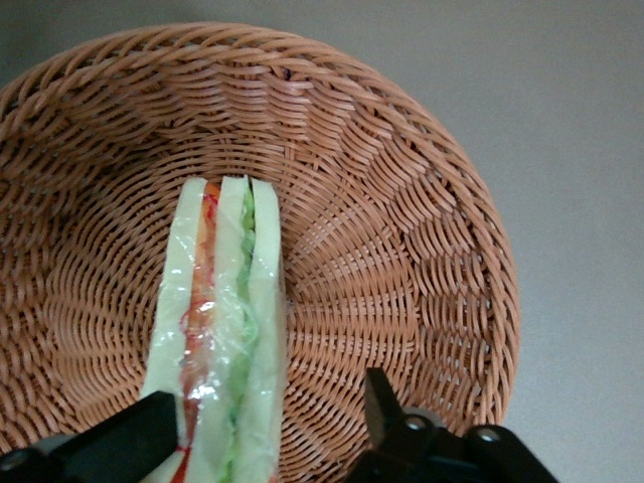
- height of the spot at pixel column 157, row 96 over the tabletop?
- It's 36 mm up.
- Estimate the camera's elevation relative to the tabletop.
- The camera is at 233 mm.
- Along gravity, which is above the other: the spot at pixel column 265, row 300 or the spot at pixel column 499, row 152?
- It's the spot at pixel column 265, row 300.
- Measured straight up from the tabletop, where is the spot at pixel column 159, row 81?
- It's 41 mm up.
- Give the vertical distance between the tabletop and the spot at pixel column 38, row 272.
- Its height is 19 mm.
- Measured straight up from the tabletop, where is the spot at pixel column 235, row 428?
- It's 86 mm up.
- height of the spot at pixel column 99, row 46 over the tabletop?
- It's 55 mm up.
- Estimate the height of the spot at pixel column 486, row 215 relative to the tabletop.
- It's 51 mm up.
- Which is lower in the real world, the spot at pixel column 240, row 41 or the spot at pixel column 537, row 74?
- The spot at pixel column 537, row 74 is lower.
